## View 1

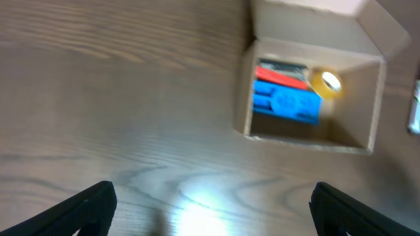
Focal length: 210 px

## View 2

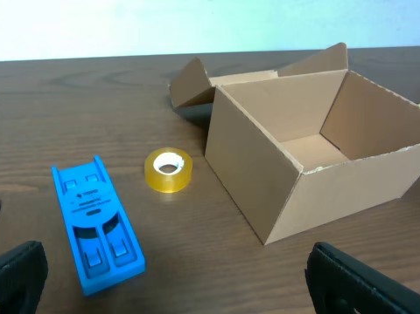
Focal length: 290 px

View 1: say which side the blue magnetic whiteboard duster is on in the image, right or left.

Right.

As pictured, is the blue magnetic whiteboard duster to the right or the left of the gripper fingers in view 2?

Left.

